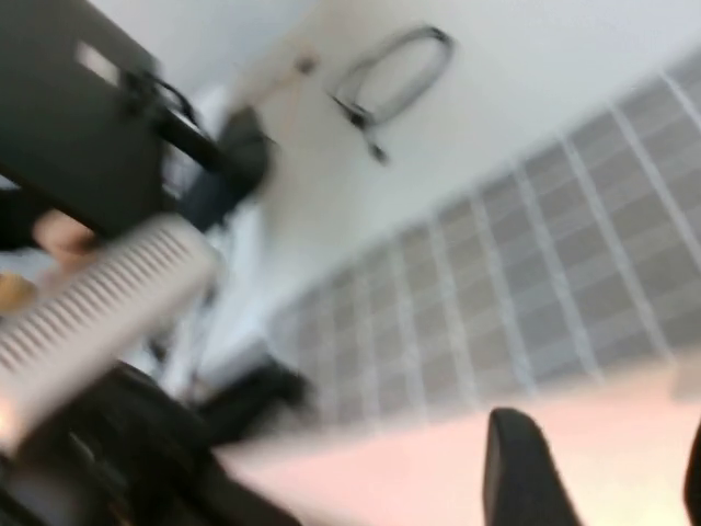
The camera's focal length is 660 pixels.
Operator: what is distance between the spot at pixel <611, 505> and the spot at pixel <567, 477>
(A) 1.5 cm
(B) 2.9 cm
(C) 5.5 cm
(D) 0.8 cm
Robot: (B) 2.9 cm
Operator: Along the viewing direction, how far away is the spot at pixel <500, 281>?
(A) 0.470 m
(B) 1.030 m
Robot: (A) 0.470 m
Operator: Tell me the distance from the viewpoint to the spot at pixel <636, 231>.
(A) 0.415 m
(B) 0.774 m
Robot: (A) 0.415 m
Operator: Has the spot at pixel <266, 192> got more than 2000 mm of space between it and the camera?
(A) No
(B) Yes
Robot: (A) No
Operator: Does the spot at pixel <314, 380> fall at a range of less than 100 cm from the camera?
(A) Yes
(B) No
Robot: (A) Yes
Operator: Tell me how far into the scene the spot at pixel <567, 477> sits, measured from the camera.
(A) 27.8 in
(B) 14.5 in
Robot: (B) 14.5 in
